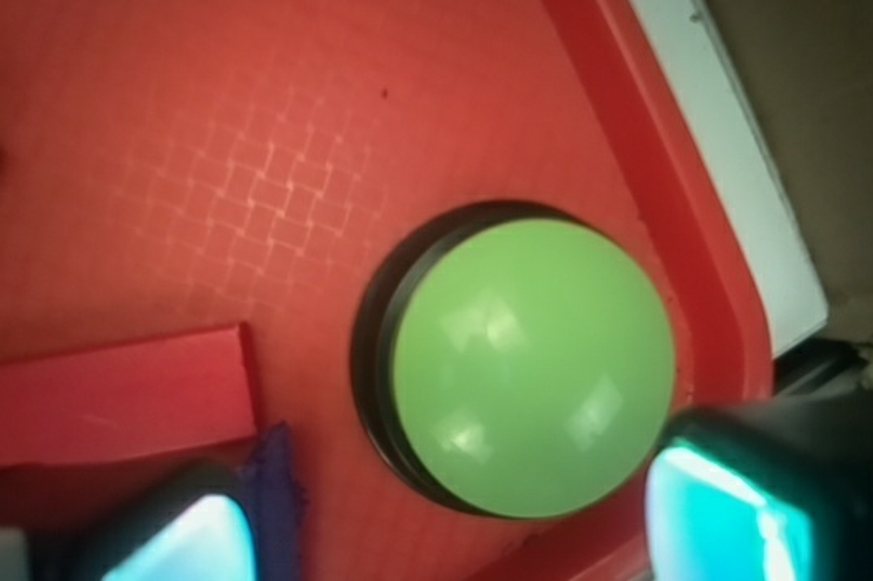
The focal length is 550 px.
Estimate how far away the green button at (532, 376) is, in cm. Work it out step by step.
Real span ≈ 7.0 cm
Edges: (532, 218), (532, 517)
Apparent span = 517 − 218 = 299 px
Depth = focal length × real span ÷ apparent span = 550 × 7.0 ÷ 299 = 12.9 cm
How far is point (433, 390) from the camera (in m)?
0.120
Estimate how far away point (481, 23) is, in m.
0.158
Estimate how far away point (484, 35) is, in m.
0.158
